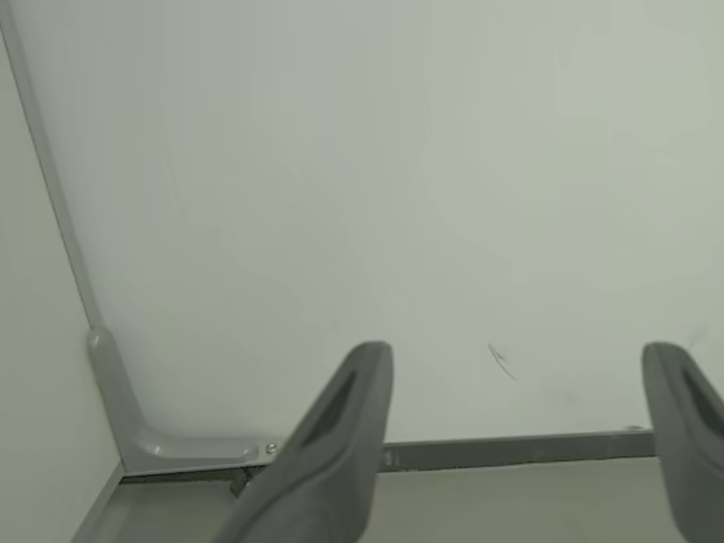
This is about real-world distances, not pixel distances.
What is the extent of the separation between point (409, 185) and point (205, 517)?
50.3cm

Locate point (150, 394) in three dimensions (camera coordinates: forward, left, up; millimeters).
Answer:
(912, 270, -164)

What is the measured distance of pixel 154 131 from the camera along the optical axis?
2.606 feet

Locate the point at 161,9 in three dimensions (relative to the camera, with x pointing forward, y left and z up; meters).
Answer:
(0.749, 0.204, 0.274)

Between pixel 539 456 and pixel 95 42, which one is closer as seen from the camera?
pixel 95 42

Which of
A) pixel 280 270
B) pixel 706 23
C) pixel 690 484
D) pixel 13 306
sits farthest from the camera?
pixel 280 270

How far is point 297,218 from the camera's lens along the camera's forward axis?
0.804m

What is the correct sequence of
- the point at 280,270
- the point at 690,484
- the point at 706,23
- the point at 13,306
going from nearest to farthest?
the point at 690,484 → the point at 706,23 → the point at 13,306 → the point at 280,270

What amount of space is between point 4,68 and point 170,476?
20.93 inches

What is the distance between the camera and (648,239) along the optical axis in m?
0.744

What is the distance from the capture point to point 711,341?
0.780 meters

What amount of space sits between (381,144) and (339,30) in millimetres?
126

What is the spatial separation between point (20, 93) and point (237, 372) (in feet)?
1.280

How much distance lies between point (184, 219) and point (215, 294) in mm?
98

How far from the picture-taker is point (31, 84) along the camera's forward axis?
794 millimetres

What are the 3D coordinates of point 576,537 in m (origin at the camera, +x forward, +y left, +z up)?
(0.741, -0.265, -0.338)

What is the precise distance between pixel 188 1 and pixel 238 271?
0.301m

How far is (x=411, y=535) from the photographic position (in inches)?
31.13

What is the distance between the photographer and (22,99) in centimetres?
78.5

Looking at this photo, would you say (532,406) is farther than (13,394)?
Yes

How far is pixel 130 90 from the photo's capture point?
0.783 metres

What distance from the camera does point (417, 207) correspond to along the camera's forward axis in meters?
0.778

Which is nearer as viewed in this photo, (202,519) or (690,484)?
(690,484)
